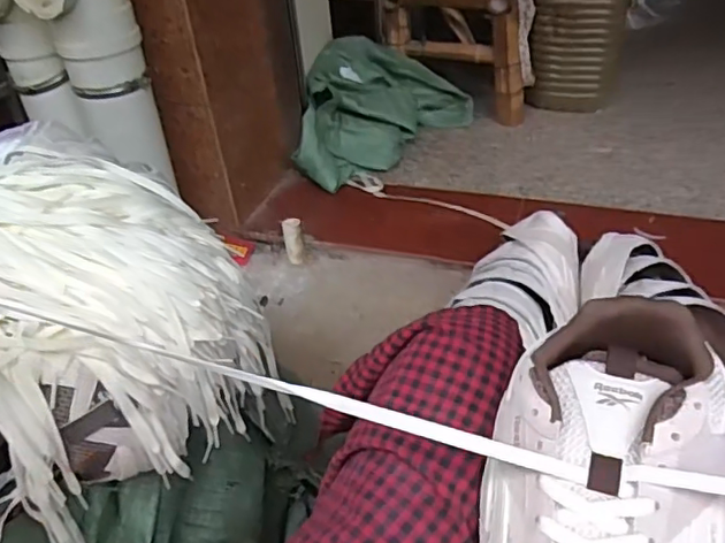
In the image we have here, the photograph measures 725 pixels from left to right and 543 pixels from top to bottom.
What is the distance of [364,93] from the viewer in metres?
1.335

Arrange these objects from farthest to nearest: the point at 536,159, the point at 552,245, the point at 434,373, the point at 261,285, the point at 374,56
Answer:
the point at 374,56
the point at 536,159
the point at 261,285
the point at 552,245
the point at 434,373

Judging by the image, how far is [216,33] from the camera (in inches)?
40.77

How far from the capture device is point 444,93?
145.8cm

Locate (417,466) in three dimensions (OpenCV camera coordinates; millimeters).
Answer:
(32, 115, 389)

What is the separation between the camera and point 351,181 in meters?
1.274

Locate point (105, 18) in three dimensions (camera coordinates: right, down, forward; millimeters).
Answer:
(-349, -343, 895)

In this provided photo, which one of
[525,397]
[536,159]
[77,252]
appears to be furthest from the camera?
[536,159]

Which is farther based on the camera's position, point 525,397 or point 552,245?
point 552,245

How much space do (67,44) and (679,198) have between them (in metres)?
1.004

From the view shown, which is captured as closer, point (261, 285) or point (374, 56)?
point (261, 285)

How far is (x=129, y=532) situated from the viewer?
552 mm

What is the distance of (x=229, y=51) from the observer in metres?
1.073

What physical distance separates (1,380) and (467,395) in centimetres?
31.5

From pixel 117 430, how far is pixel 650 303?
14.47 inches

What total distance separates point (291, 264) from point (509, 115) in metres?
0.589

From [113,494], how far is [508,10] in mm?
1111

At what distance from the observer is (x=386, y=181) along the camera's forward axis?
4.191ft

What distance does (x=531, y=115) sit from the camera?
4.699 feet

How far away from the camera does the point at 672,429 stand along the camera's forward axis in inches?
13.12

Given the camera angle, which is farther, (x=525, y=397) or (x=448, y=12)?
(x=448, y=12)

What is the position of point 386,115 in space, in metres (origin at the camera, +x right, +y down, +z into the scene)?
(0.048, -0.315, 1.333)

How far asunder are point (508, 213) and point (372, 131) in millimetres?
338
